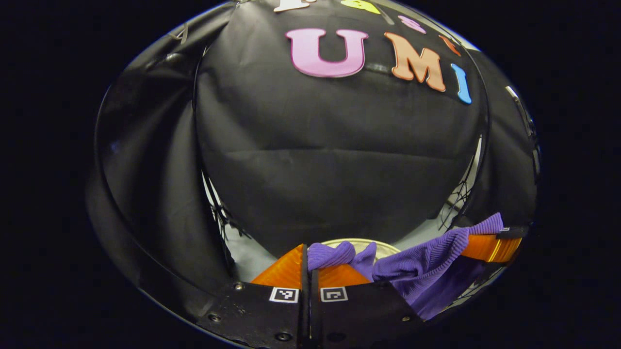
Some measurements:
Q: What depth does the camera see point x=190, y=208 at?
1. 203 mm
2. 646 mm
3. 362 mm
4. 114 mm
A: 3.
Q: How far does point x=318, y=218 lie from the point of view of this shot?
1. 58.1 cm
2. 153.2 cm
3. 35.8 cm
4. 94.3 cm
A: 1.
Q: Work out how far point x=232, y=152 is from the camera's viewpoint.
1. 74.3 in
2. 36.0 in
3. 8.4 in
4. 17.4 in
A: 4.
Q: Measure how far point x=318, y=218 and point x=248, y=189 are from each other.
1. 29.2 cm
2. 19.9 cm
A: 1.
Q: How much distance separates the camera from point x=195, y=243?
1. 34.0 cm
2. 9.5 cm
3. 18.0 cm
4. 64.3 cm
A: 1.
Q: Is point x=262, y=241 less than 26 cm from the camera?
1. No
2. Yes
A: 1.
